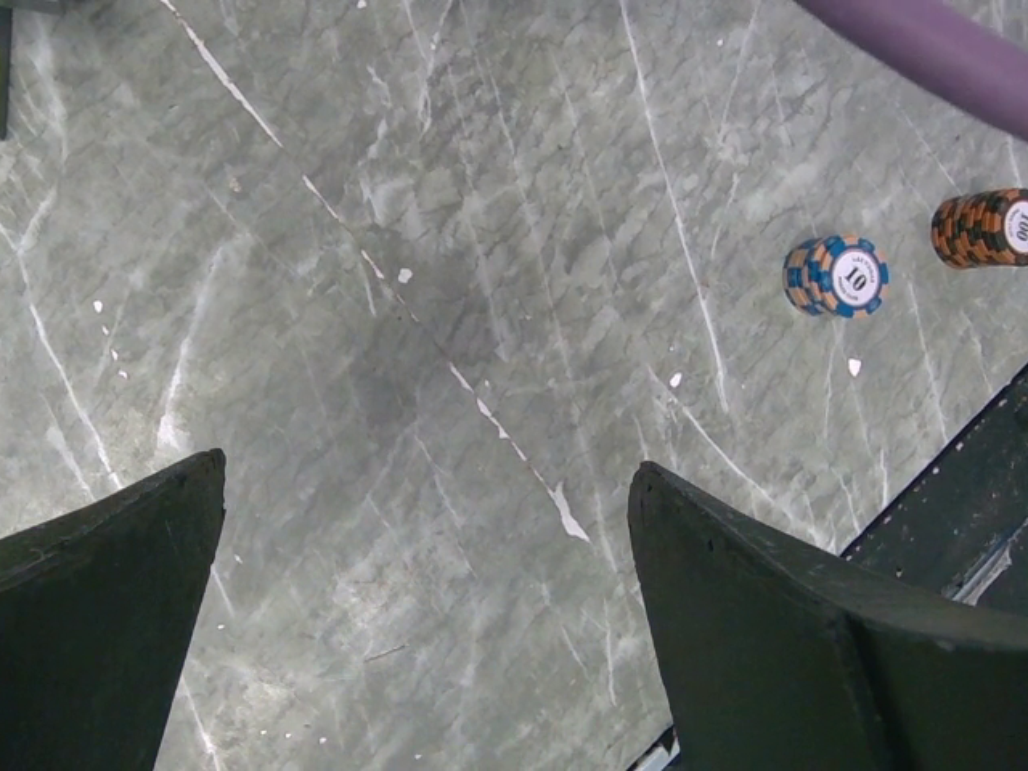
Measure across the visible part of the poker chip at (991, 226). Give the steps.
Real size ≈ 3.8 cm
Endpoints: (989, 191), (994, 265)
Size in pixels = √((994 - 989)² + (265 - 191)²) = 74 px
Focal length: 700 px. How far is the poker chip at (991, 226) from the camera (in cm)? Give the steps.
Depth = focal length × real size / size in pixels = 700 × 3.8 / 74 = 35.9 cm
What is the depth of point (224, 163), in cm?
29.3
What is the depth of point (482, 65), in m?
0.319
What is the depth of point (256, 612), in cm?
29.8
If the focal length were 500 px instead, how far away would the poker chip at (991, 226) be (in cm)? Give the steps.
Depth = focal length × real size / size in pixels = 500 × 3.8 / 74 = 25.7 cm
